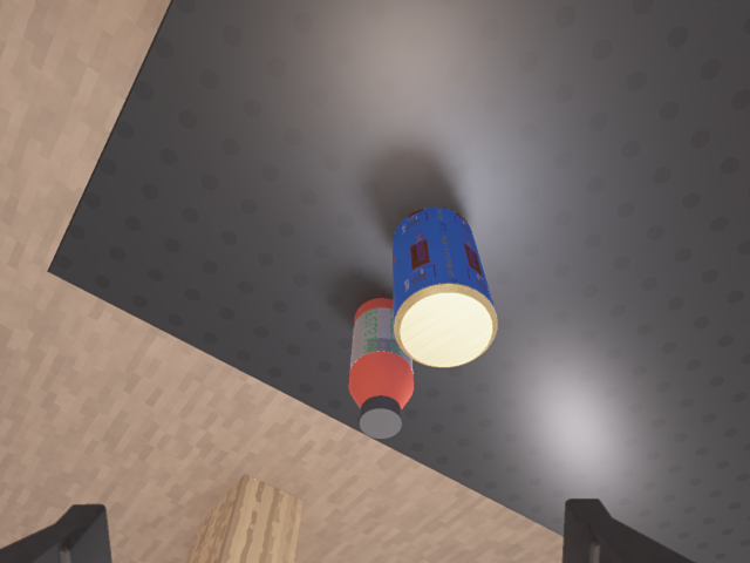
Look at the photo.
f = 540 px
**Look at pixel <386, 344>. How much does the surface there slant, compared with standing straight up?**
0°.

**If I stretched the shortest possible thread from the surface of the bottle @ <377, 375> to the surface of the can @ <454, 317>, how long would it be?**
3.3cm.

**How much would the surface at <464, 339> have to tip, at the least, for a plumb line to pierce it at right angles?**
0°.

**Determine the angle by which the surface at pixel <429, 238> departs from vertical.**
0°.

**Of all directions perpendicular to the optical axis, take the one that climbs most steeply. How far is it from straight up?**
58°.

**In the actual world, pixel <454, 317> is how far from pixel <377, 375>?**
9.0cm.

